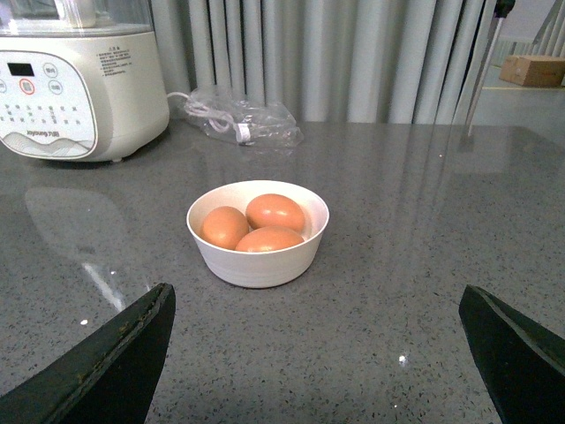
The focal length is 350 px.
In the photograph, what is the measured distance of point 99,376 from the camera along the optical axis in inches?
2.59

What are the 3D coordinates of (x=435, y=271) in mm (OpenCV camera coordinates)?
(131, 47, 301)

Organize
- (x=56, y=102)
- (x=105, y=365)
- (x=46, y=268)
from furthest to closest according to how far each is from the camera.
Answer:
(x=56, y=102)
(x=46, y=268)
(x=105, y=365)

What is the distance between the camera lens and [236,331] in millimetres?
245

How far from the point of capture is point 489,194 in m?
0.427

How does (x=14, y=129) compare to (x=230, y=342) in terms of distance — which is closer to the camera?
(x=230, y=342)

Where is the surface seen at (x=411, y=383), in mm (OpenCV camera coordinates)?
(78, 102, 212)

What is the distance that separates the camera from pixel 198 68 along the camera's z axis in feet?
2.168

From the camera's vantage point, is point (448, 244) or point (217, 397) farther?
point (448, 244)

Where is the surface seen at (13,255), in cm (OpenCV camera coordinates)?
(-24.9, 3.6, 32.1)

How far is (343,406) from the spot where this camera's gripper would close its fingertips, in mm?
135

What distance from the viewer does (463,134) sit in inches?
24.46

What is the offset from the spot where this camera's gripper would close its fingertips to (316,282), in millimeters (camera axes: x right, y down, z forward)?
(19, 31, 189)

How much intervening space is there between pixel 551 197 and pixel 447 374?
1.065ft

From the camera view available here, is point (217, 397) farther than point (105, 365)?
Yes

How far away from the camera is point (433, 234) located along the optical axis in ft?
1.153

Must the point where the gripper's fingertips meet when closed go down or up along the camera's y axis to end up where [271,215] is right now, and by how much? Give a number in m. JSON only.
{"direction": "up", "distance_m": 0.024}

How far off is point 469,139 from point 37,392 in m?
0.674

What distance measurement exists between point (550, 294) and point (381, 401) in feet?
0.586

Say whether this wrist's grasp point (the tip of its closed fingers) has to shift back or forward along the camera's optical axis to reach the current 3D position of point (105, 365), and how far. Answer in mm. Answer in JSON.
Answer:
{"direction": "back", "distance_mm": 33}

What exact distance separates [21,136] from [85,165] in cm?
8.0

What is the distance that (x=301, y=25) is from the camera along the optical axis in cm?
62.9

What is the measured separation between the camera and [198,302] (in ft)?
0.883

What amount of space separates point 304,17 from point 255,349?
59.0cm

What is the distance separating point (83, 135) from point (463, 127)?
63.2cm

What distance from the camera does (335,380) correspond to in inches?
8.43

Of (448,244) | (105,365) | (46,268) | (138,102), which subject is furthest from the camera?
(138,102)
